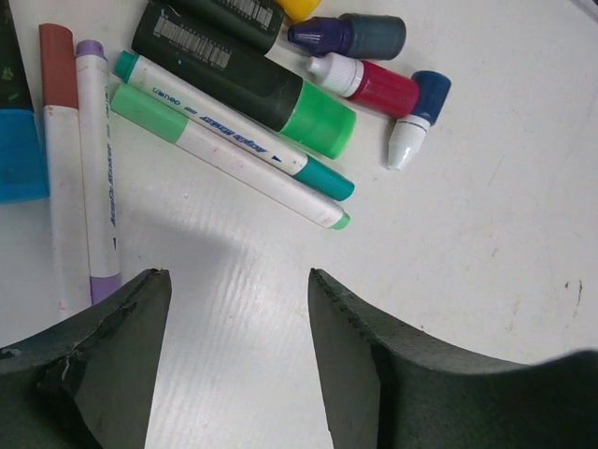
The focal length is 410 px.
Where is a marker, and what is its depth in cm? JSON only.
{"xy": [162, 121], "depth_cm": 16.6}
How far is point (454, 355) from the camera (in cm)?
7.2
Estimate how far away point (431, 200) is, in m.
0.232
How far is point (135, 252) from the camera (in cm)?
17.2
